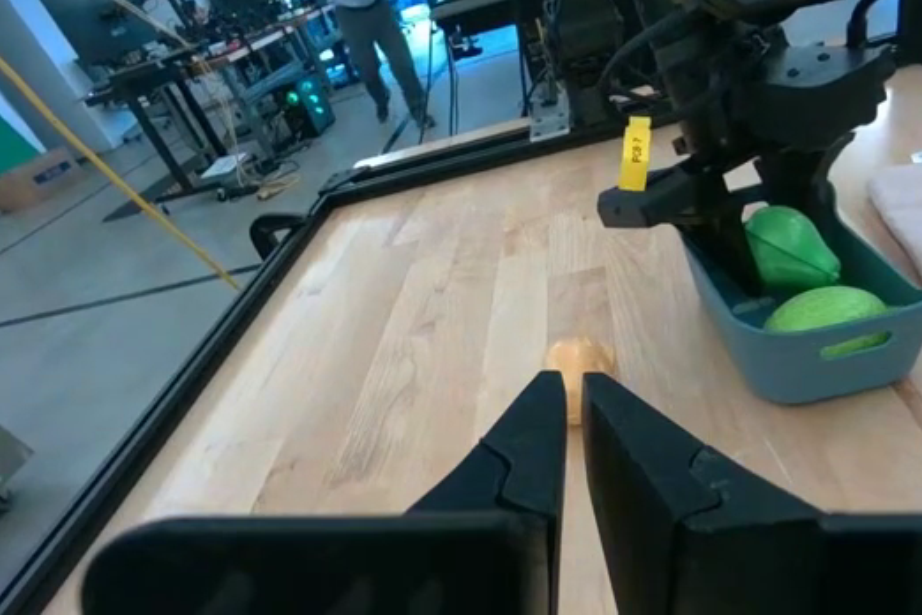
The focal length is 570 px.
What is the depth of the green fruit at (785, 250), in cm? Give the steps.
Physical size ~ 3.7 cm
Edge pixels: (757, 261), (821, 237)
Size in the image = sqrt((821 - 757)**2 + (261 - 237)**2) = 68 px
Distance = focal length * physical size / size in the image = 570 * 3.7 / 68 = 31.0 cm
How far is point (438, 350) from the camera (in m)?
0.437
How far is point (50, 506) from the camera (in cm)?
177.3
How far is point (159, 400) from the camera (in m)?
0.463
